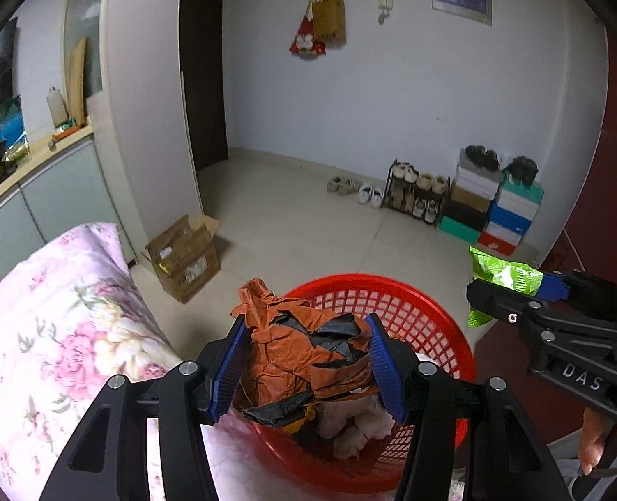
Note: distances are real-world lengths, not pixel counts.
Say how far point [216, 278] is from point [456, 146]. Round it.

About 1.6 m

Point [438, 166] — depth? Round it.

About 1.5 m

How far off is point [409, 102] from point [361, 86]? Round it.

About 0.3 m

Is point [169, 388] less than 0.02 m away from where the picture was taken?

No

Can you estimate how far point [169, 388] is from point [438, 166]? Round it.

About 1.8 m

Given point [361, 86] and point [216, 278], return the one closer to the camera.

Point [216, 278]

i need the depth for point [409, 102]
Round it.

About 1.3 m

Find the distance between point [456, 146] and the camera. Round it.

About 1.4 m

